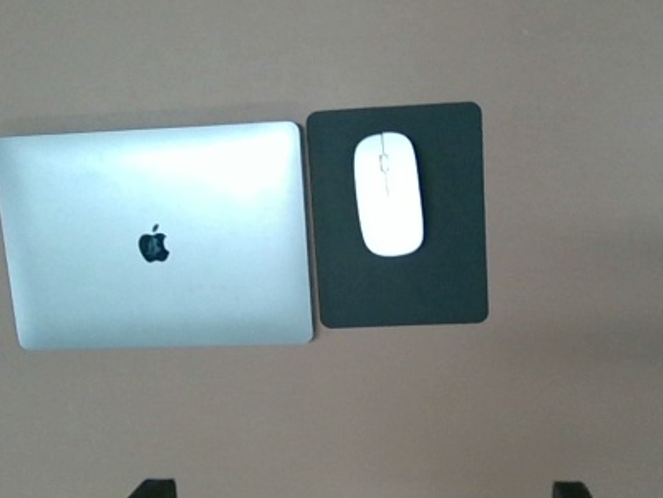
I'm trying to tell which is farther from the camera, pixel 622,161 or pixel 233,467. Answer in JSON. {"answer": "pixel 233,467"}
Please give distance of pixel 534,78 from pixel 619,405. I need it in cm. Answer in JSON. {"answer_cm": 32.3}
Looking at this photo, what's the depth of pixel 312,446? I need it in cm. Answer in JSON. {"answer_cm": 64.3}
